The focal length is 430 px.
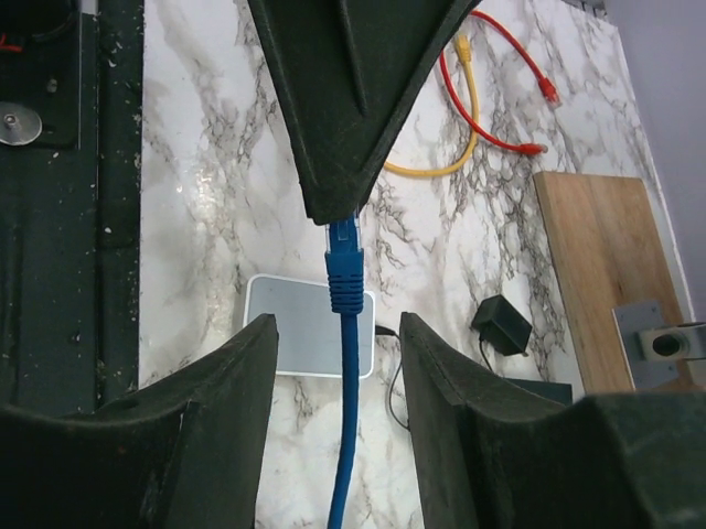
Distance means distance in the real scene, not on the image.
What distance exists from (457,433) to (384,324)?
1.016 feet

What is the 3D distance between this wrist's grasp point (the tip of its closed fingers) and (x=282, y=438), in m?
0.199

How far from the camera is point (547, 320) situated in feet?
1.539

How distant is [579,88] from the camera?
61.0cm

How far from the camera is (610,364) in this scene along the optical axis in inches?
18.93

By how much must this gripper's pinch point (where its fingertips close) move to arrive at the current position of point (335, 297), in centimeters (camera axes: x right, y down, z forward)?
(-0.1, -0.9, 0.1)

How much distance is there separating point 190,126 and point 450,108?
27.9 cm

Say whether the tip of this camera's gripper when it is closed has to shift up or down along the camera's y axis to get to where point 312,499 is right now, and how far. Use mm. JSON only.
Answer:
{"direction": "down", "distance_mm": 149}

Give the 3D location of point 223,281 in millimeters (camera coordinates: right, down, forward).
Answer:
(-97, 11, 317)

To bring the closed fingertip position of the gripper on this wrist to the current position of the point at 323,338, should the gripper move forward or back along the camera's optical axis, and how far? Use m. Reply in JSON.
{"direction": "forward", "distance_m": 0.171}

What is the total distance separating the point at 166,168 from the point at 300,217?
0.354 feet

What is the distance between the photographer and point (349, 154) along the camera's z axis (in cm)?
13.3

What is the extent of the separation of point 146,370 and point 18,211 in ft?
0.419

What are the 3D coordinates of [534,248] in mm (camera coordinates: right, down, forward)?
(201, -21, 486)

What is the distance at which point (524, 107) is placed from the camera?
53.7cm

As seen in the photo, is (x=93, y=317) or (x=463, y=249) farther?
(x=463, y=249)

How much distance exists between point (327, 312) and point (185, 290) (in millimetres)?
102

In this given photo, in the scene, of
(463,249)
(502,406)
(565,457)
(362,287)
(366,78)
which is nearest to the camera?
(565,457)

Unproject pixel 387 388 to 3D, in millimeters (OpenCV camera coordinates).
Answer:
(26, 101, 360)

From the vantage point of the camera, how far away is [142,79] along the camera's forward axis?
323 mm

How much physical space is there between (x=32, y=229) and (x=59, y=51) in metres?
0.129

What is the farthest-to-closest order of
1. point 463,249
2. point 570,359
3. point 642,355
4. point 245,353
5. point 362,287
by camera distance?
point 642,355, point 570,359, point 463,249, point 362,287, point 245,353

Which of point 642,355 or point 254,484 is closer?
point 254,484

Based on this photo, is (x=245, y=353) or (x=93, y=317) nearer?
(x=245, y=353)

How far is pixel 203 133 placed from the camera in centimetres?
33.6

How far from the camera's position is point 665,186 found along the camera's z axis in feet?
2.153

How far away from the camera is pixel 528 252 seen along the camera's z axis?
1.572 ft
